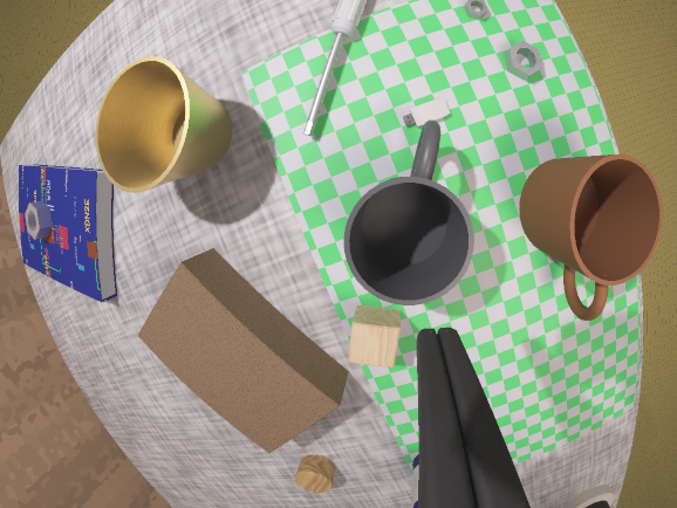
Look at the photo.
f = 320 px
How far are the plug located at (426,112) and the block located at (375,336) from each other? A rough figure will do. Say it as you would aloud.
One hundred sixty-five millimetres.
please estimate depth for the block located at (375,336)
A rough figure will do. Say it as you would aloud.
Two hundred twenty-six millimetres.
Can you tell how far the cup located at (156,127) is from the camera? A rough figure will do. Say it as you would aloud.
Two hundred thirty millimetres.
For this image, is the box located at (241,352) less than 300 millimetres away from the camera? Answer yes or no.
Yes.
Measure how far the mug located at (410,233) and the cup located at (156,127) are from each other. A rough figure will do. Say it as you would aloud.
Two hundred twenty-seven millimetres.
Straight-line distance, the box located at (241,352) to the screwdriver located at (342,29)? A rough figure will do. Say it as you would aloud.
Two hundred fifty-two millimetres.
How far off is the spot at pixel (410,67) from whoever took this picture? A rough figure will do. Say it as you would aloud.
Two hundred nine millimetres.
